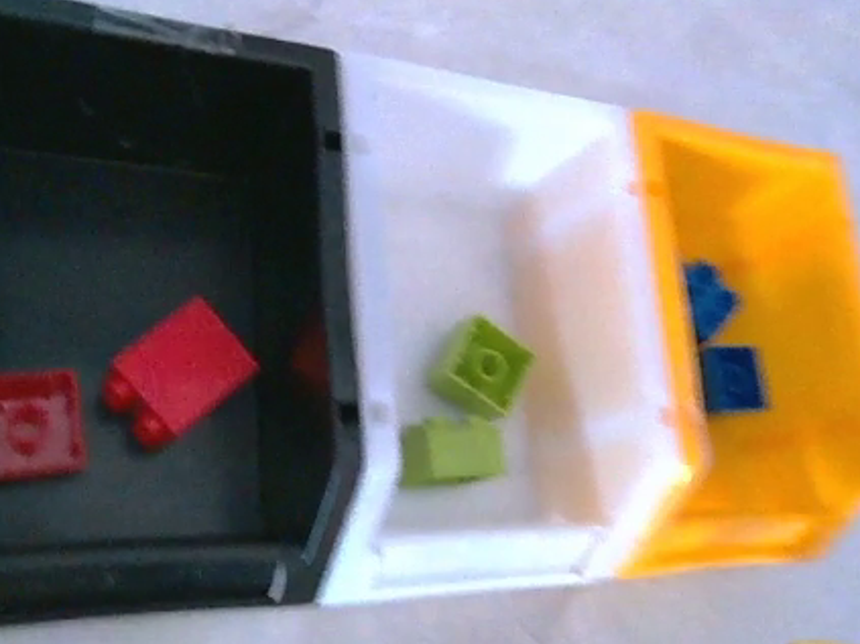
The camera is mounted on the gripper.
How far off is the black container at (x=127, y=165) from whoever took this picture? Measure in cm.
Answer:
Its depth is about 30.7 centimeters.
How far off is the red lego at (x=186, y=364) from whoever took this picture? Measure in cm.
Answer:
Its depth is about 26.5 centimeters.
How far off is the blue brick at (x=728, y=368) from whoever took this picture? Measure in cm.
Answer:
Its depth is about 37.4 centimeters.
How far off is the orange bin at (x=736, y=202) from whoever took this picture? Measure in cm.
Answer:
Its depth is about 37.0 centimeters.
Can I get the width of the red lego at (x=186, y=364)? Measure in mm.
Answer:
Looks like 43 millimeters.
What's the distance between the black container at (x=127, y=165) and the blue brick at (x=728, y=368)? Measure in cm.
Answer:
I'd say 28.2 centimeters.
